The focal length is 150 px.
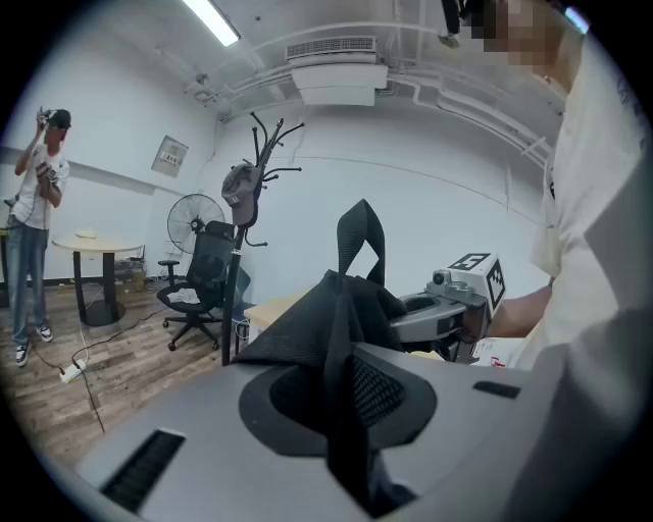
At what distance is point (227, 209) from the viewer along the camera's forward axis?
1862mm

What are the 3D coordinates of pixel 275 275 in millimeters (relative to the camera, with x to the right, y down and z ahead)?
(-612, 156, 1750)

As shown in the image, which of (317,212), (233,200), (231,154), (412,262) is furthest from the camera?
(231,154)

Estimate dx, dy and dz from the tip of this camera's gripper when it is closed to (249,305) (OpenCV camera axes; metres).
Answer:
(-0.791, 0.374, 1.299)

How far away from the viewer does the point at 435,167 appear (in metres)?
1.311

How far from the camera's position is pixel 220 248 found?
148.2cm

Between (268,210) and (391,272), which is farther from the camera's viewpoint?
(268,210)

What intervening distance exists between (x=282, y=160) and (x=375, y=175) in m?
1.237

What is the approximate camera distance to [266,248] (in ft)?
5.867

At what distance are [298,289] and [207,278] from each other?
3.228 ft

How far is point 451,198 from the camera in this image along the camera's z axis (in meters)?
1.274

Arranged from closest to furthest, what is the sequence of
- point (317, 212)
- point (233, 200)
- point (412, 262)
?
point (233, 200) → point (412, 262) → point (317, 212)

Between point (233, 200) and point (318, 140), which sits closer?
point (233, 200)

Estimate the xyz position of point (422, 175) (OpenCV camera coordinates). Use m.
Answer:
(0.998, -0.918, 1.352)

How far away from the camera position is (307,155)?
169.7 centimetres

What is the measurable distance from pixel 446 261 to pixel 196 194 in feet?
10.042

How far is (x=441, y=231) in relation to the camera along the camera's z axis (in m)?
1.313

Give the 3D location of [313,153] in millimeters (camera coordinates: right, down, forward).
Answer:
(-180, -1360, 1678)

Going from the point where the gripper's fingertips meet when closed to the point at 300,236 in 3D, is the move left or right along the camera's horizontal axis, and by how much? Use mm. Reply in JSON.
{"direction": "left", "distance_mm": 316}

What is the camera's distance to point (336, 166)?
1.597 m

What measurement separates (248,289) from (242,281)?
0.572 meters

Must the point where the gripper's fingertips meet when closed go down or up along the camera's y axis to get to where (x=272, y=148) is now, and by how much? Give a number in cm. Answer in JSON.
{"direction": "up", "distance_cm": 66.2}

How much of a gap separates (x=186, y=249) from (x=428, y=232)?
9.554 ft

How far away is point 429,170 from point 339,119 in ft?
4.371

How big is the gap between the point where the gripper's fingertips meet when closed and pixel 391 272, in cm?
146.2

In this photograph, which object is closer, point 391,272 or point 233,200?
point 233,200

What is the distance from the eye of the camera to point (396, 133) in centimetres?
141.0
